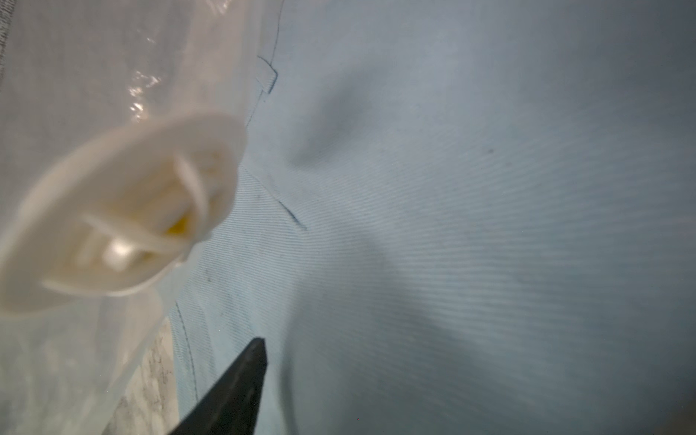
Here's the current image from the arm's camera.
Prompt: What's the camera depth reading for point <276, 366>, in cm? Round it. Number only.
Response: 14

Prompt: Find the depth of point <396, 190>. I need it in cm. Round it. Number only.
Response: 8

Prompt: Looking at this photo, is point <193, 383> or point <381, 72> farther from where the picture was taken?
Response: point <193, 383>

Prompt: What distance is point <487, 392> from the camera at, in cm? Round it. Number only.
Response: 7

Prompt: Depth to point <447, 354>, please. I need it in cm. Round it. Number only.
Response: 7

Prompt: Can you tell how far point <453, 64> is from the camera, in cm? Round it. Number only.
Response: 7

